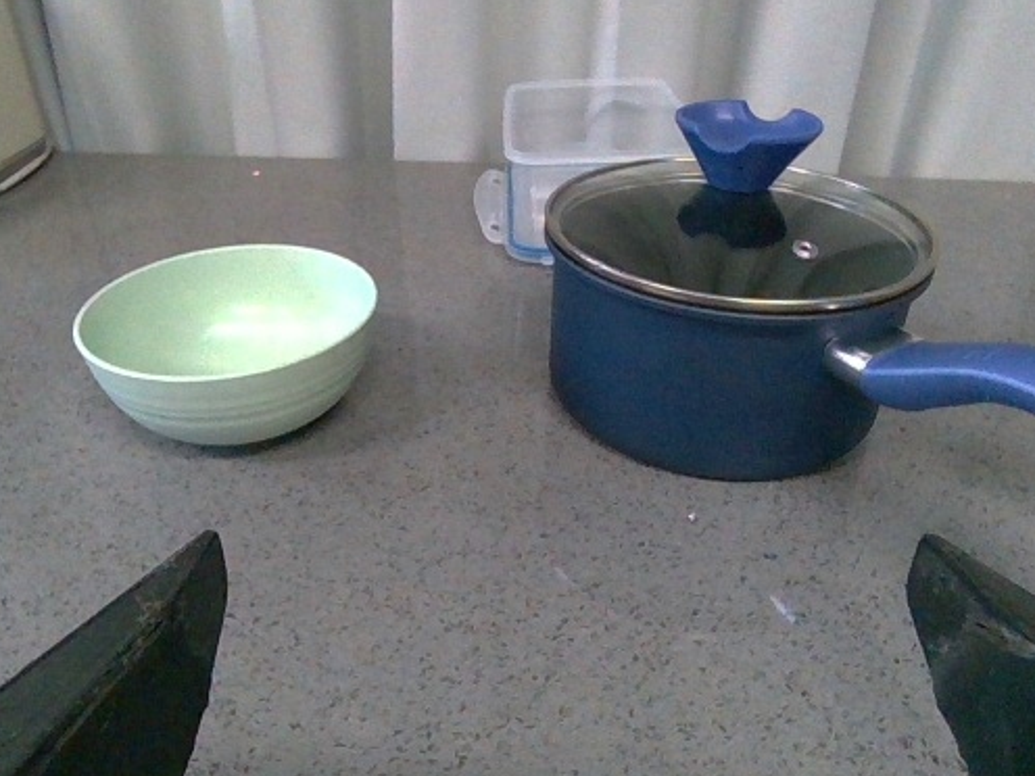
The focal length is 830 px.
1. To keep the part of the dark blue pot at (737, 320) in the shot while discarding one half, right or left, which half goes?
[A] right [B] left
[B]
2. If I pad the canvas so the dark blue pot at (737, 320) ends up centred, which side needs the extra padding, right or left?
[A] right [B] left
[A]
